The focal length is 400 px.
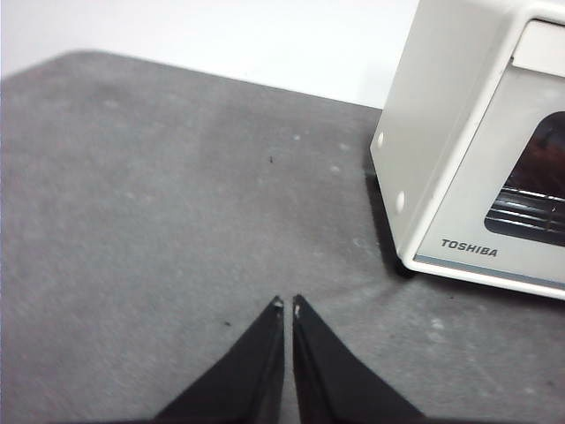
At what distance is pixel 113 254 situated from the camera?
29.1 centimetres

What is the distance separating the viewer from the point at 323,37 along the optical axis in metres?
0.648

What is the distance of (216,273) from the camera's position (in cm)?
29.5

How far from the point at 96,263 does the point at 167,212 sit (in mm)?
78

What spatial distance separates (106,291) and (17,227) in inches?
3.82

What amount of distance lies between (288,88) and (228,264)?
46.8 centimetres

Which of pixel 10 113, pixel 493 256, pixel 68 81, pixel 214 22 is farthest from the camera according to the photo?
pixel 214 22

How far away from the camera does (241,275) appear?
29.8cm

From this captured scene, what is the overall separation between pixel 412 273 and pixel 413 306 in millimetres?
40

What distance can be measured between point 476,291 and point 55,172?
380 millimetres

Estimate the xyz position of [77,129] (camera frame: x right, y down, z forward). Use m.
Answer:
(-0.231, -0.090, 0.438)

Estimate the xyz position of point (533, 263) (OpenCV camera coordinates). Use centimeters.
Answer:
(18.3, 3.8, 30.2)

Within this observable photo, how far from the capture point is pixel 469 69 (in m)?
0.239

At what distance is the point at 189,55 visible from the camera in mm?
670

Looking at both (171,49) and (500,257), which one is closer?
(500,257)

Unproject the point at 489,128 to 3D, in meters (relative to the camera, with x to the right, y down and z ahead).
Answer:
(0.118, -0.049, 0.237)

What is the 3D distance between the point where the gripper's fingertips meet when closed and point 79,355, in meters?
0.161

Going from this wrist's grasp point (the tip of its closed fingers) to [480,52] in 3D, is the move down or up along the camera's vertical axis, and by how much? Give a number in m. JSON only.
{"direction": "up", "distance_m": 0.119}

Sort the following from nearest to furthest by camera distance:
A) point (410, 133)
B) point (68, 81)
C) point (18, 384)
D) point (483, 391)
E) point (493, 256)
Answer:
point (18, 384), point (483, 391), point (493, 256), point (410, 133), point (68, 81)

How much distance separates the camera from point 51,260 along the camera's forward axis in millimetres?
276

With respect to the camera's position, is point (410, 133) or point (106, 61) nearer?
point (410, 133)

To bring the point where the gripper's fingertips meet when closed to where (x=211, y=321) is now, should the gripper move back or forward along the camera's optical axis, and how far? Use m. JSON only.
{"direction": "forward", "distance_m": 0.135}

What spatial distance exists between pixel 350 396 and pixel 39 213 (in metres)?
0.320

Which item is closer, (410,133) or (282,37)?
(410,133)

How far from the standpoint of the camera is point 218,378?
7.7 cm

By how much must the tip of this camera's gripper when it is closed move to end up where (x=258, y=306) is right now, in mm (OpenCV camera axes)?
(-22, 35, 152)

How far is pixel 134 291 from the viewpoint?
0.266m
